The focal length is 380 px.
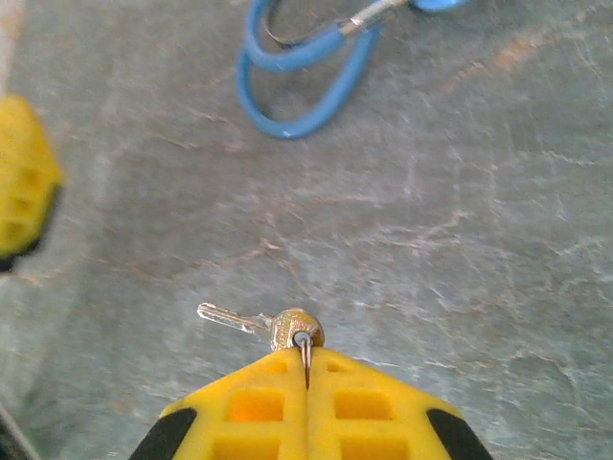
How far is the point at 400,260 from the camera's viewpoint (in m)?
0.174

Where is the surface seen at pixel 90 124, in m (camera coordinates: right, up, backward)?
(-0.196, 0.092, -0.331)

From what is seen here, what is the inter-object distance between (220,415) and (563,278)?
0.136m

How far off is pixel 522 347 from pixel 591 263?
1.59 inches

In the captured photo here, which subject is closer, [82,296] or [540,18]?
[540,18]

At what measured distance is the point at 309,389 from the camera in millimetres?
71

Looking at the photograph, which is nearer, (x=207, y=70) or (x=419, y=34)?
(x=419, y=34)

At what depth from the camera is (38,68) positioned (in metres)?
0.399

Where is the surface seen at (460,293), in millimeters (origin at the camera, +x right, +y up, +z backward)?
(64, -28, -159)

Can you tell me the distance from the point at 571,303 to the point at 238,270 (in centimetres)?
16.5

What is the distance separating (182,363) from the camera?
0.240m

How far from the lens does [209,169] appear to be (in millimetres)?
246

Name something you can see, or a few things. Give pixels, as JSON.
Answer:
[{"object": "small silver key", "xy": [251, 322]}]

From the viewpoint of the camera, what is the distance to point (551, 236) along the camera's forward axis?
14.4 centimetres

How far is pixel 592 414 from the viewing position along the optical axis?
132 mm

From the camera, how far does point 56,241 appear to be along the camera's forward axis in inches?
13.41

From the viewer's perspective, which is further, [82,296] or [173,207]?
[82,296]

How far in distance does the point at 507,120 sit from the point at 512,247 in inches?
2.11
